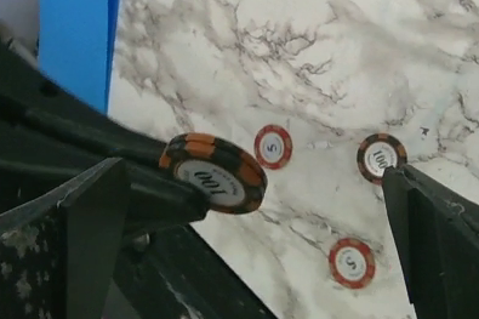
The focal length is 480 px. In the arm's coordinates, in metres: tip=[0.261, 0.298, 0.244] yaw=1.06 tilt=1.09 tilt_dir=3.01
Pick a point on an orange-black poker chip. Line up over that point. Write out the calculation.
Orange-black poker chip: pixel (212, 174)
Where the gripper would land: (457, 163)
Offset right in the image ≈ -0.024 m
Offset up in the image ≈ -0.001 m
Image right, in the arm's axes = (cos(yaw), sin(yaw)) = (cos(1.06), sin(1.06)) = (0.489, 0.872)
Image up, in the arm's axes = (-sin(yaw), cos(yaw)) = (-0.872, 0.489)
Move = offset right * image right + offset up * image up = -0.024 * (0.489, 0.872) + (-0.001) * (-0.872, 0.489) = (-0.011, -0.021) m
Target = tip + move = (0.261, 0.298) + (-0.011, -0.021) = (0.250, 0.277) m
Distance to move = sqrt((-0.011)^2 + (-0.021)^2) = 0.024 m
Lined up to begin with (within 0.02 m)? 0.024 >= 0.02, so no
